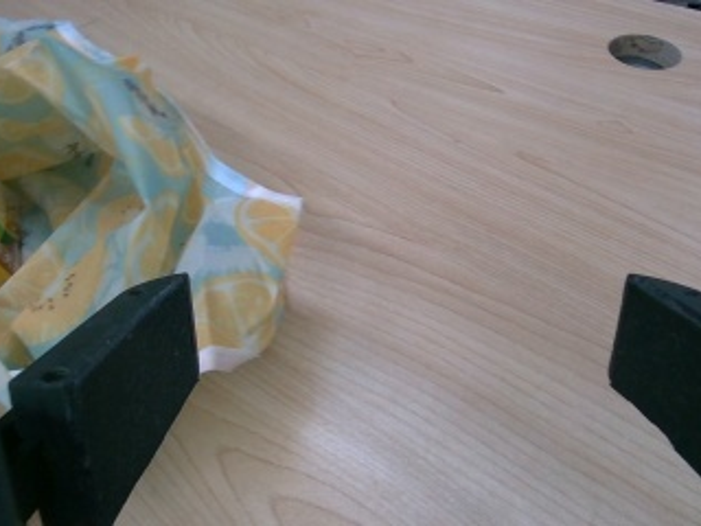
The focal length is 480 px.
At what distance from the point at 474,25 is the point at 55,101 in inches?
11.85

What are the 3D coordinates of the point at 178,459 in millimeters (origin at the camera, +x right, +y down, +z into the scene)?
(-65, 74, 182)

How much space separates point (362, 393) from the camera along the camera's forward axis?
0.634ft

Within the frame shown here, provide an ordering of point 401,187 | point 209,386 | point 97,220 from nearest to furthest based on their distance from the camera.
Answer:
point 209,386 < point 97,220 < point 401,187

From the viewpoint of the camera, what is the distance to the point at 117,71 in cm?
21.5

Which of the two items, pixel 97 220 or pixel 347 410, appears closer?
pixel 347 410

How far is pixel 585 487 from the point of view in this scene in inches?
6.54

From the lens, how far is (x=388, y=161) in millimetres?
278

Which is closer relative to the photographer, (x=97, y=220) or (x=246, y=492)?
(x=246, y=492)

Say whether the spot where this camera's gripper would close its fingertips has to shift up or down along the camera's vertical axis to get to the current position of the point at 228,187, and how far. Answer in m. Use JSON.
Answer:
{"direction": "up", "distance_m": 0.037}

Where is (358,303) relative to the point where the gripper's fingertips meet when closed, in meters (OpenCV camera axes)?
(-0.008, 0.012, 0.108)

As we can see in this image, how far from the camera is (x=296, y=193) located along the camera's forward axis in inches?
10.45

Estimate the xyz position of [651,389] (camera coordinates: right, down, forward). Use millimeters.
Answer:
(54, 23, 84)

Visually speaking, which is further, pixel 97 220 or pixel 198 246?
pixel 97 220

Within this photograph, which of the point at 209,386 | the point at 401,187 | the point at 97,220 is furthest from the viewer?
the point at 401,187

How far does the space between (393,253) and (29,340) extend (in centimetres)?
15.4

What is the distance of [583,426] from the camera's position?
179 millimetres

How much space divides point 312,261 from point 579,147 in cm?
17.3

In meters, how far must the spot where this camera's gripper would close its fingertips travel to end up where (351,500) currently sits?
0.10

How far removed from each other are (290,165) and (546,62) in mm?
202

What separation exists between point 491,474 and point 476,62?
0.28m

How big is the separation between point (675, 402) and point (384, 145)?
232 millimetres

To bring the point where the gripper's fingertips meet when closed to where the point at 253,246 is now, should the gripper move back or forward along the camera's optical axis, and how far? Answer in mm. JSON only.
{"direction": "forward", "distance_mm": 58}

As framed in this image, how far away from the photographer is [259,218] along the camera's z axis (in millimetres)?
178

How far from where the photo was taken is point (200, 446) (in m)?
0.18

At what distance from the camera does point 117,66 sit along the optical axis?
21.9cm

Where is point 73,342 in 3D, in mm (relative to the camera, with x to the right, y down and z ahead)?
(-40, 12, 70)
